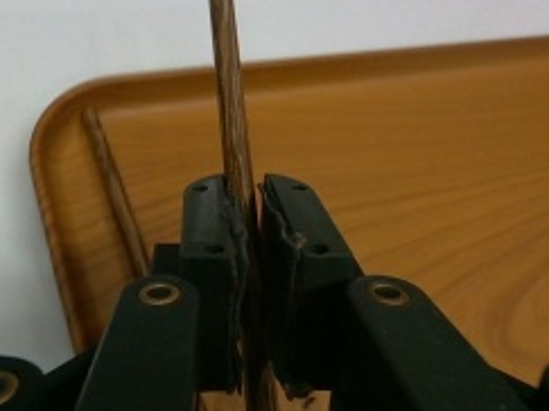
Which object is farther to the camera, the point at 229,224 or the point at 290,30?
the point at 290,30

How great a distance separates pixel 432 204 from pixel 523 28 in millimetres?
173

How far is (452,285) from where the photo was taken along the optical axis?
177mm

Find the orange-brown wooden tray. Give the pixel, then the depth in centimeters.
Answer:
[452, 156], 21.5 centimeters

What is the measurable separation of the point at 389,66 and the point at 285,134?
0.069 meters

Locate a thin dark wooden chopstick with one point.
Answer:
(224, 66)

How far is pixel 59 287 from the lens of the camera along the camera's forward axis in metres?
0.120

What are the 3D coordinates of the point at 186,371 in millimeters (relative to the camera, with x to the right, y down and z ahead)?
(-10, 19, 55)

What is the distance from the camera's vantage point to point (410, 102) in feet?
0.739

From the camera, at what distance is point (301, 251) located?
7.9cm

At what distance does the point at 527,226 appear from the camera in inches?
8.11

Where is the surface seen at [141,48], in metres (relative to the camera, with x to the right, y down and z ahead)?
(-0.054, -0.064, 0.193)

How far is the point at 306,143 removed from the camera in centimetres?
19.0

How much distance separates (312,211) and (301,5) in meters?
0.185

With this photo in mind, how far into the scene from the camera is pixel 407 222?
0.186m

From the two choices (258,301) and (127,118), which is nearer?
(258,301)

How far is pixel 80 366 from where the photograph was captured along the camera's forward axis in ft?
0.209

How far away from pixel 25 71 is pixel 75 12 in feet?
0.131
